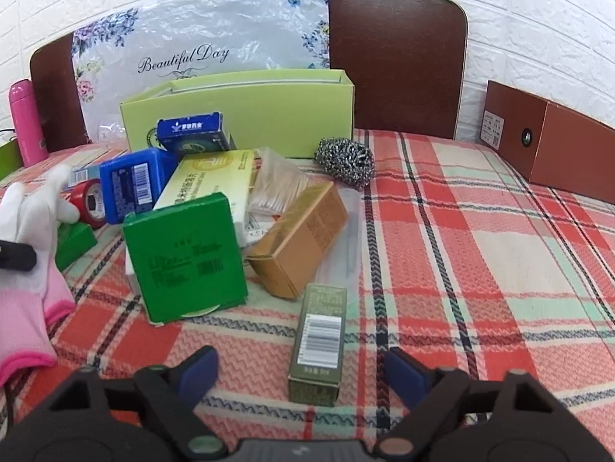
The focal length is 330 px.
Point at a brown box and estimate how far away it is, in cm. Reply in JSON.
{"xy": [285, 259], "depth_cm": 18.3}
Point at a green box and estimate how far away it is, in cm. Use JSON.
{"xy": [183, 248], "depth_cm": 16.6}
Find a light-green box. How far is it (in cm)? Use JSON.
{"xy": [285, 111], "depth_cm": 31.9}
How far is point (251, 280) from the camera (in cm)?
20.9
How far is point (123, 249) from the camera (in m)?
0.232
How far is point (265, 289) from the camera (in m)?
0.203
